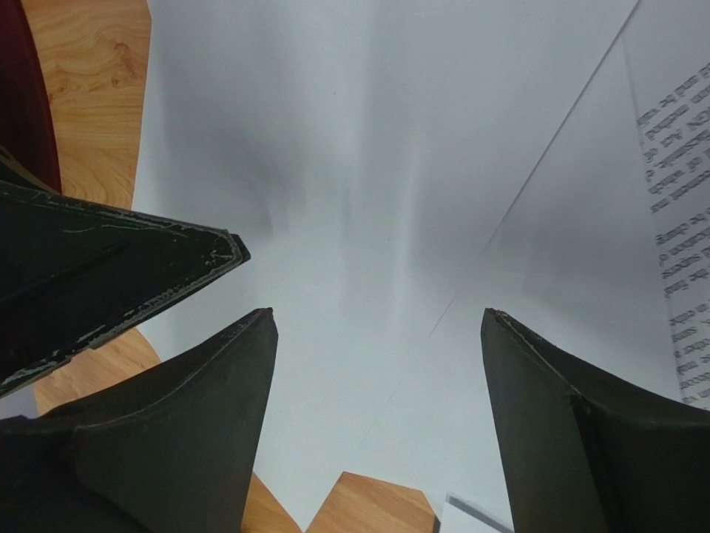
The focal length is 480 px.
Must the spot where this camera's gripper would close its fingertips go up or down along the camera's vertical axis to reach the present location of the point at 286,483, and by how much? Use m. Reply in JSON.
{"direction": "down", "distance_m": 0.109}

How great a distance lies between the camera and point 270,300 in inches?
9.72

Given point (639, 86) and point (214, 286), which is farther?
point (214, 286)

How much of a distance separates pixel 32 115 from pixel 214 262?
0.277m

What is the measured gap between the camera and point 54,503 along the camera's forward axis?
5.7 centimetres

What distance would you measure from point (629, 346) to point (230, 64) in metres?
0.203

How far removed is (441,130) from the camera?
0.165m

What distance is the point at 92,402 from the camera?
80 millimetres

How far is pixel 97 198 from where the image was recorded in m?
0.338

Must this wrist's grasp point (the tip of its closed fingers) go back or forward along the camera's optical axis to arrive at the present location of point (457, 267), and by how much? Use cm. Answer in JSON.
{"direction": "forward", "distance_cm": 2.4}

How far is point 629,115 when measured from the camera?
5.01 inches

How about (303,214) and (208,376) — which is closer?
(208,376)

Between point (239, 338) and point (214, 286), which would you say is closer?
point (239, 338)

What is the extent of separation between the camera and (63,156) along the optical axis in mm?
355

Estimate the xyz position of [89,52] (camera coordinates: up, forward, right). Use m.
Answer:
(0.131, 0.298, -0.163)

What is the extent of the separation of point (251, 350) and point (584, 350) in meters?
0.105

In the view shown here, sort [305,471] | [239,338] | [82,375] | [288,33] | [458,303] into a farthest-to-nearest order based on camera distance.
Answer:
[82,375] → [305,471] → [288,33] → [458,303] → [239,338]

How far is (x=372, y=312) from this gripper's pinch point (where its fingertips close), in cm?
5.6

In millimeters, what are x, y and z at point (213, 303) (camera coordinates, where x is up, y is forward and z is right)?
(-21, 280, -82)

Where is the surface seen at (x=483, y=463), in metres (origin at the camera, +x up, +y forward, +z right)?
(-0.078, 0.186, 0.051)

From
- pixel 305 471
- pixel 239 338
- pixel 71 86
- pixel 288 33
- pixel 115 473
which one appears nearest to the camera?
pixel 115 473

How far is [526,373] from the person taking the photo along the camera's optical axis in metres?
0.098

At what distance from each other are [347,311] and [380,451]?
6.8cm

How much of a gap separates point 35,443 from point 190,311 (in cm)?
26.0

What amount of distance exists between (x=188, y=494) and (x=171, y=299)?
0.307 ft

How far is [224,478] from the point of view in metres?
0.104

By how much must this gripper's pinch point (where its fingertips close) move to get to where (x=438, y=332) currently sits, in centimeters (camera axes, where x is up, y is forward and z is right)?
(-0.9, 3.6, 2.6)
